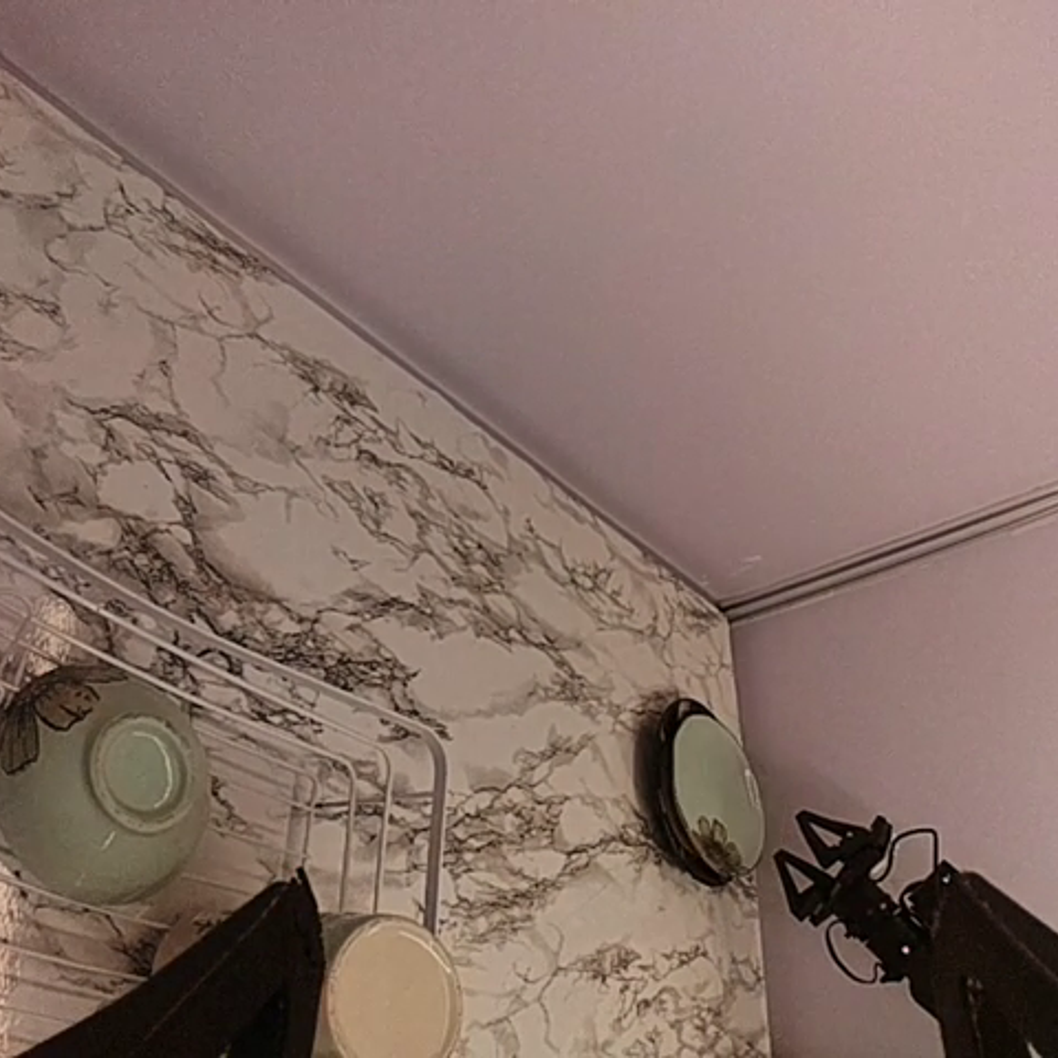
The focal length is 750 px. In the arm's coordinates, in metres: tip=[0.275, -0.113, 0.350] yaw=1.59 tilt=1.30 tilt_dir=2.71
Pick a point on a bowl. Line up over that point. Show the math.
Bowl: pixel (98, 772)
Spot straight below the gripper: (18, 893)
Offset right in the image ≈ 0.003 m
Offset up in the image ≈ 0.057 m
Image right, in the arm's axes = (cos(yaw), sin(yaw)) = (cos(1.59), sin(1.59)) = (-0.019, 1.000)
Image up, in the arm's axes = (-sin(yaw), cos(yaw)) = (-1.000, -0.019)
Move = offset right * image right + offset up * image up = 0.003 * (-0.019, 1.000) + 0.057 * (-1.000, -0.019) = (-0.057, 0.002) m
Target = tip + move = (0.275, -0.113) + (-0.057, 0.002) = (0.218, -0.111) m
Length of the move = sqrt((-0.057)^2 + 0.002^2) = 0.057 m
Already lined up (within 0.02 m)? 0.057 >= 0.02, so no
